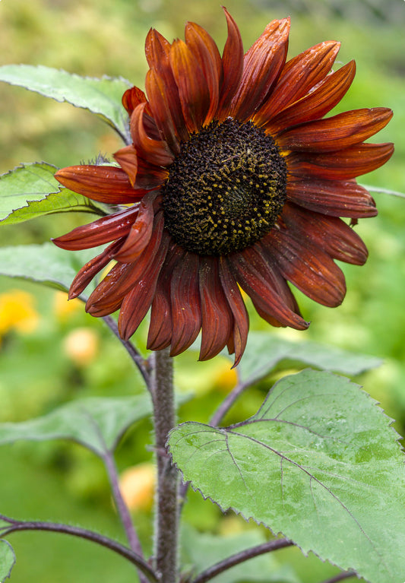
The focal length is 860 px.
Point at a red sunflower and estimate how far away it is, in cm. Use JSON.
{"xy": [227, 189], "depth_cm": 36.1}
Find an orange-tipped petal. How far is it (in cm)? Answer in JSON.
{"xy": [335, 131], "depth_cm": 36.1}
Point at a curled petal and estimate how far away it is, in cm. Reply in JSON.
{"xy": [229, 66], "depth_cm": 35.1}
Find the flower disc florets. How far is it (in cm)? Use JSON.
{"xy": [225, 188], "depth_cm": 36.0}
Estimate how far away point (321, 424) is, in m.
0.36
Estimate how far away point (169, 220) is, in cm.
35.9
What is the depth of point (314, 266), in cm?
37.9
